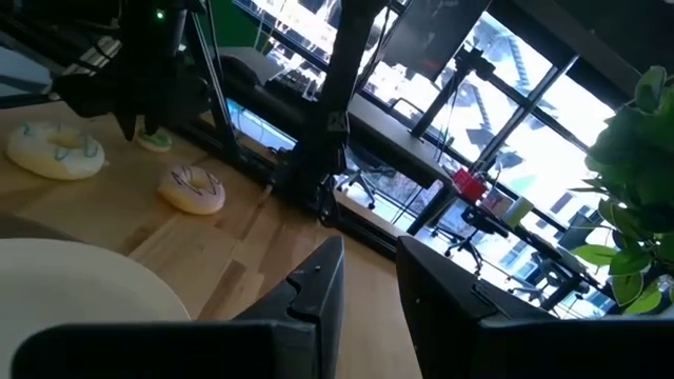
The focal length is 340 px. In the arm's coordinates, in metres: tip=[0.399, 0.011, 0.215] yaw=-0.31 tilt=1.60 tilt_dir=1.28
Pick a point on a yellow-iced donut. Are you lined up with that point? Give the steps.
Yellow-iced donut: pixel (55, 151)
Where the gripper would land if lowered vertically: below the picture
Gap right in the picture ≈ -0.250 m
Gap up in the picture ≈ 0.243 m
Picture right, in the arm's axes = (cos(yaw), sin(yaw)) = (cos(-0.31), sin(-0.31)) = (0.952, -0.305)
Picture up, in the arm's axes = (-sin(yaw), cos(yaw)) = (0.305, 0.952)
Move = gap right × picture right + gap up × picture up = -0.250 × (0.952, -0.305) + 0.243 × (0.305, 0.952) = (-0.164, 0.308) m
New position = tip + move = (0.399, 0.011) + (-0.164, 0.308) = (0.235, 0.319) m
Distance to move = √((-0.164)² + 0.308²) = 0.349 m
Lined up (within 0.02 m)? 0.349 ≥ 0.02, so no
